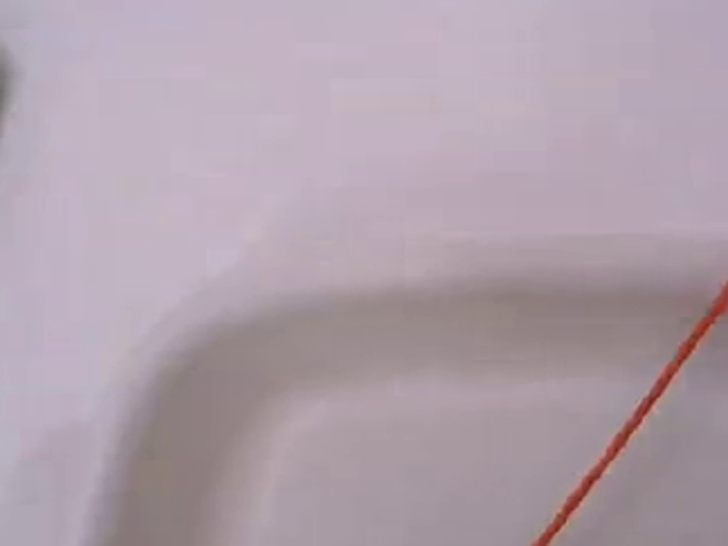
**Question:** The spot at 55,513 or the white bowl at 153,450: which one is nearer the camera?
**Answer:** The white bowl at 153,450

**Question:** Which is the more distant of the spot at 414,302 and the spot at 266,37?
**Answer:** The spot at 266,37

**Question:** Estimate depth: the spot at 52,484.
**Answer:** ~27.2 cm

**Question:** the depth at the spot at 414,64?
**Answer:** ~28.4 cm

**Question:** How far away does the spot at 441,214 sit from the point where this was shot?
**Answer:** ~25.8 cm

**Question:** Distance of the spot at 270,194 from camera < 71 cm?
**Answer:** Yes

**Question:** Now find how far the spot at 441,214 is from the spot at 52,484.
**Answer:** ~14.5 cm

